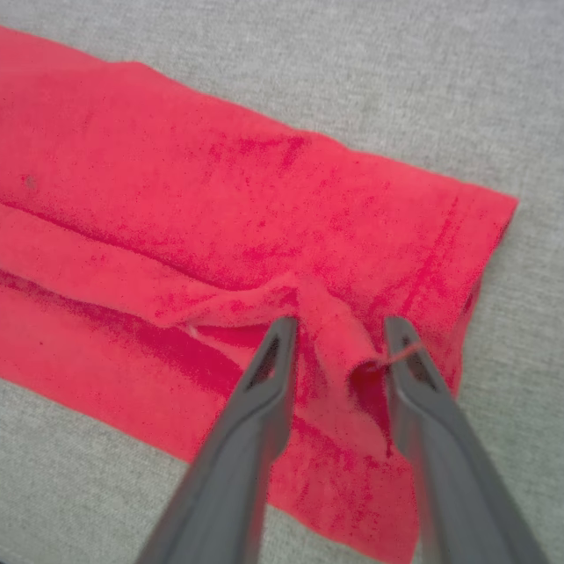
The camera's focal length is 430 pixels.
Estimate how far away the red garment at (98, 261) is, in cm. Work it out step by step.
Real size ≈ 12.6 cm
Edges: (49, 397), (165, 78)
Size in the image = sqrt((165 - 49)^2 + (397 - 78)^2) = 339 px
Depth = focal length * real size / size in the image = 430 * 12.6 / 339 = 16.0 cm
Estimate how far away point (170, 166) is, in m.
0.154
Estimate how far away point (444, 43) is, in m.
0.162
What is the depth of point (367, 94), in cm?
16.1
